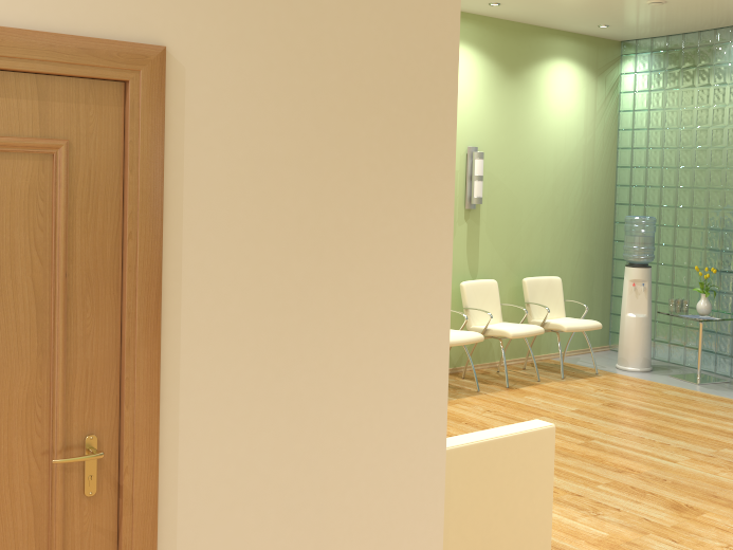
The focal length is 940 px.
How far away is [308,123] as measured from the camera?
2.70 metres

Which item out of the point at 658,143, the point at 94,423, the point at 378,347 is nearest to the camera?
the point at 94,423

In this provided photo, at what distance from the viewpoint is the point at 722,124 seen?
8849mm

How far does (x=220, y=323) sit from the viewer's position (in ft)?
8.50

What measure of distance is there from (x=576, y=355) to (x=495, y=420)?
2991 millimetres

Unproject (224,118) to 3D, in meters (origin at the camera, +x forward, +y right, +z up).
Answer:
(2.53, -0.38, 0.42)

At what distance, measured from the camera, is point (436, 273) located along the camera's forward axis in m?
3.05

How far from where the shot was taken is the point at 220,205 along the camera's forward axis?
2.55 metres

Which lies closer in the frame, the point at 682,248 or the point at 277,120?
the point at 277,120

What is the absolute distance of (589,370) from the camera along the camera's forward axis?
29.8 ft

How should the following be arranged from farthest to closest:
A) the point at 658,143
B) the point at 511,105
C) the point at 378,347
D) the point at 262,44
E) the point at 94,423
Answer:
the point at 658,143
the point at 511,105
the point at 378,347
the point at 262,44
the point at 94,423

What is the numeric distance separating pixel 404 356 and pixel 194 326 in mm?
756

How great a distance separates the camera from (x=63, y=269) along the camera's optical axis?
2.31m

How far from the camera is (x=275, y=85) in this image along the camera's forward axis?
262cm

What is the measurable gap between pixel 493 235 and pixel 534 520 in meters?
5.09

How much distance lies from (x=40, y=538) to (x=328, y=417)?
863 millimetres

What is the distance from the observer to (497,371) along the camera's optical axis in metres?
8.91

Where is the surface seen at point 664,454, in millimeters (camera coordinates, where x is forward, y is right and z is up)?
(6325, 2012, -1207)

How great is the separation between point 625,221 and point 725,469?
11.5 ft

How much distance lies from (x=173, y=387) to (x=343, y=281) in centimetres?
60

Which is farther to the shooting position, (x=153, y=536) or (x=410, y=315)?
(x=410, y=315)

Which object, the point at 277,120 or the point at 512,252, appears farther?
the point at 512,252

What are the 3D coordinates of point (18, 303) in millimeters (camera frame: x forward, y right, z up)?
(2264, -824, -65)
